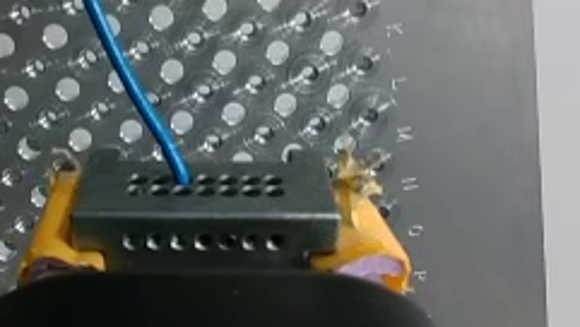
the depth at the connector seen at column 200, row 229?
11.9 cm

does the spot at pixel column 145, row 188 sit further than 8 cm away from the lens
yes

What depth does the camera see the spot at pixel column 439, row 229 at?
30.3 cm

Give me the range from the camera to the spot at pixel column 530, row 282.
31.5 cm

